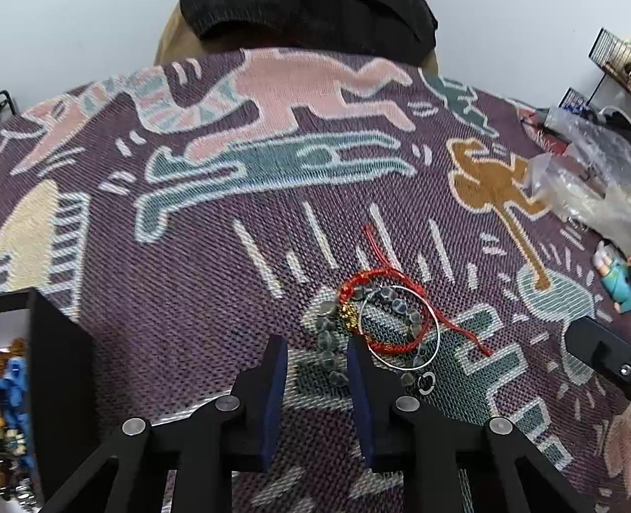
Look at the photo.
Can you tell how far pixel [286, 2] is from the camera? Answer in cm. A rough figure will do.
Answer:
roughly 38 cm
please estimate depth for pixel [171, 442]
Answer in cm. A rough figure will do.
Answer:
roughly 6 cm
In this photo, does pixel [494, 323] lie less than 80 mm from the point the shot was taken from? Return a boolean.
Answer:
false
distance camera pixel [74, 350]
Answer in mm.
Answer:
roughly 111 mm
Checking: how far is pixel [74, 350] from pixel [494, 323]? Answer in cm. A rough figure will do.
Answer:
roughly 25 cm
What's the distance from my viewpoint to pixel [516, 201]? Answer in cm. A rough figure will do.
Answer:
roughly 26 cm
